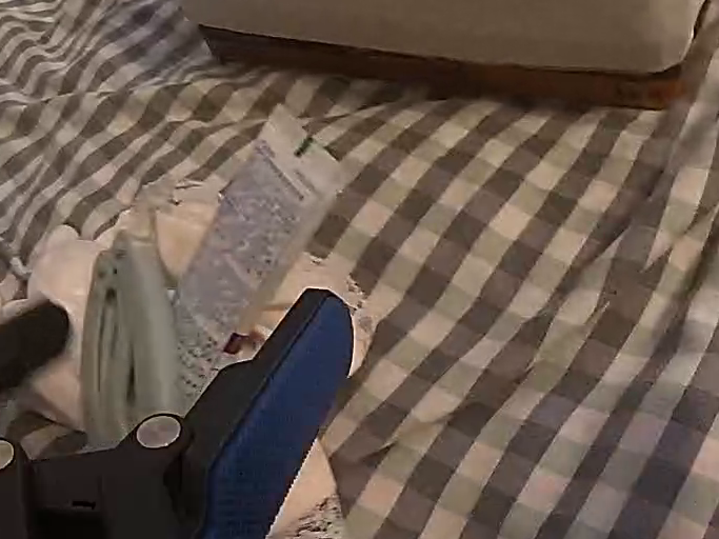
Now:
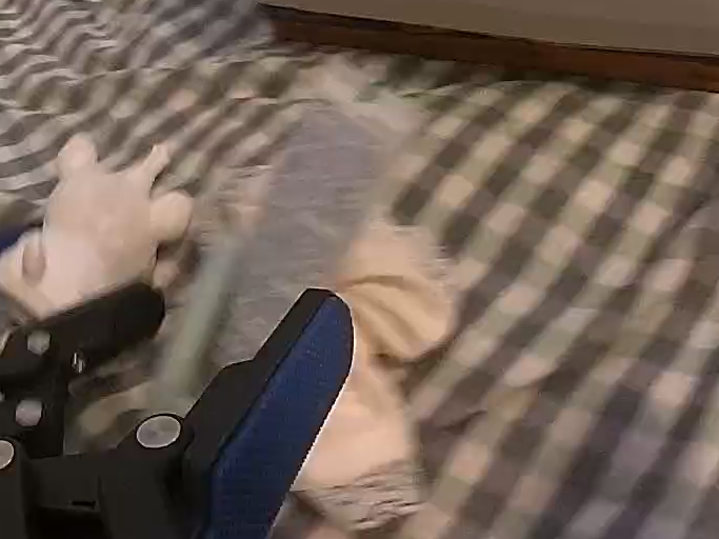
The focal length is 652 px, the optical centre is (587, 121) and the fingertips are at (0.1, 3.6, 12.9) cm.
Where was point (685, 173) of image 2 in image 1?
[605, 197]
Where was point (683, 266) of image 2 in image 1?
[596, 298]
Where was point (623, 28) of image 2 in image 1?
[545, 46]
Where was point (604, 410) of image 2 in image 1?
[510, 446]
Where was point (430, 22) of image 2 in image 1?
[355, 43]
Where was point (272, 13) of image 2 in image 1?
[208, 33]
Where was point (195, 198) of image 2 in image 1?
[130, 223]
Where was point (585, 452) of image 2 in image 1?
[492, 489]
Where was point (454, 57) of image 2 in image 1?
[382, 76]
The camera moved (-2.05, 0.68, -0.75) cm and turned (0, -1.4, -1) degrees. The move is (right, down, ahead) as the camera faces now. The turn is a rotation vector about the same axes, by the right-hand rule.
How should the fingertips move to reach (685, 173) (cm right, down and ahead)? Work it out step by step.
Same point in image 1: (605, 197)
Lens distortion: small
With the camera's turn undone = (605, 197) rotated by (0, 1.4, 1) degrees = (620, 198)
Disparity in x = 620 - 685 = -65 px
Pixels from centre = 620 - 587 = 33 px
Depth = (focal length * move right - pixels from centre * move ahead) / disparity = (652 * (-2.05) - 33 * (-0.75)) / (-65) = (-1336.6 - (-24.75)) / (-65) = -1311.85 / (-65) = 20.2 cm
Right of the camera = (x - centre x) * depth / focal length = (685 - 587) * 20.2 / 652 = 3.0 cm
Down from the camera = (y - centre y) * depth / focal length = (173 - 121) * 20.2 / 652 = 1.6 cm
Offset = (right, down, depth) - fingertips = (3.0, 1.6, 20.2) - (0.1, 3.6, 12.9) = (2.9, -2.0, 7.3) cm
Is that point where the fingertips would close? no
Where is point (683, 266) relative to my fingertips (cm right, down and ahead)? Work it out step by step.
Same point in image 1: (596, 298)
Lens distortion: small
With the camera's turn undone = (596, 298) rotated by (0, 1.4, 1) degrees = (609, 298)
Disparity in x = 609 - 683 = -74 px
Pixels from centre = 609 - 587 = 22 px
Depth = (focal length * move right - pixels from centre * move ahead) / disparity = (652 * (-2.05) - 22 * (-0.75)) / (-74) = (-1336.6 - (-16.5)) / (-74) = -1320.1 / (-74) = 17.8 cm
Right of the camera: about 2.7 cm
Down from the camera: about 4.1 cm
Offset = (right, down, depth) - fingertips = (2.7, 4.1, 17.8) - (0.1, 3.6, 12.9) = (2.6, 0.5, 4.9) cm
Is that point where the fingertips would close? no
